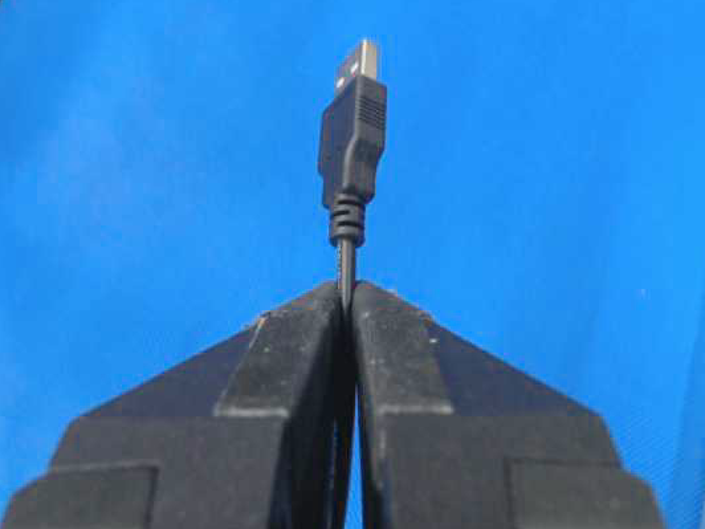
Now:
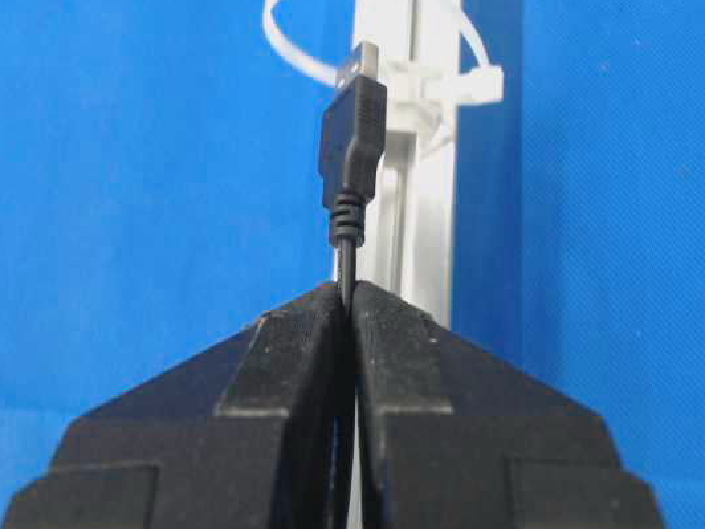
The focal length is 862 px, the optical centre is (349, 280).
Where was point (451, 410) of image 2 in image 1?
on the gripper
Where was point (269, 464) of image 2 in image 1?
on the gripper
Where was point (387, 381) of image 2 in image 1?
on the gripper
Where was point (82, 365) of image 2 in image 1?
out of view
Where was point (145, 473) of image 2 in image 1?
on the gripper
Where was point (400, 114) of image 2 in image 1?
out of view
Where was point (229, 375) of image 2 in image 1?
on the gripper
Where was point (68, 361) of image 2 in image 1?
out of view
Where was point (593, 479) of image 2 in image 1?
on the gripper
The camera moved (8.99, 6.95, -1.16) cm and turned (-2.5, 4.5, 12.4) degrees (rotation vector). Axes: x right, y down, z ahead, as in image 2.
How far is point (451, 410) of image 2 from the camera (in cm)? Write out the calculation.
Same point in image 1: it moves with the camera, so can't triangulate
Depth by eye: about 8.7 cm
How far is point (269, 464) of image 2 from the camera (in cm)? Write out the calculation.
Same point in image 1: it moves with the camera, so can't triangulate
Depth by eye: about 7.3 cm
